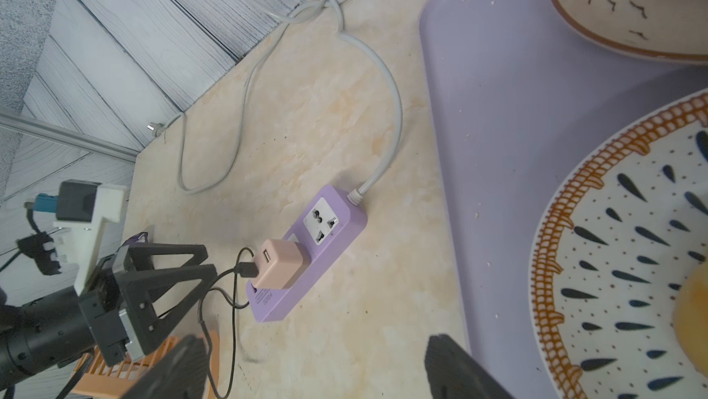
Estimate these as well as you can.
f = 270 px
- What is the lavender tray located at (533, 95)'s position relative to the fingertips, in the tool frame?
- Right by 15.8 centimeters, up by 4.8 centimeters, forward by 14.3 centimeters
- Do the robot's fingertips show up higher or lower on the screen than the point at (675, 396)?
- Higher
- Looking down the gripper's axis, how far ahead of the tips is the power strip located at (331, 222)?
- 15.4 centimeters
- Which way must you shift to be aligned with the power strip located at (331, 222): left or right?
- Right
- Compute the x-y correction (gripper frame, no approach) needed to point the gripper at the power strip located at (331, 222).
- Right by 1.4 centimeters, down by 6.6 centimeters
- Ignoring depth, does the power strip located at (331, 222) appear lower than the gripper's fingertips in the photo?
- No
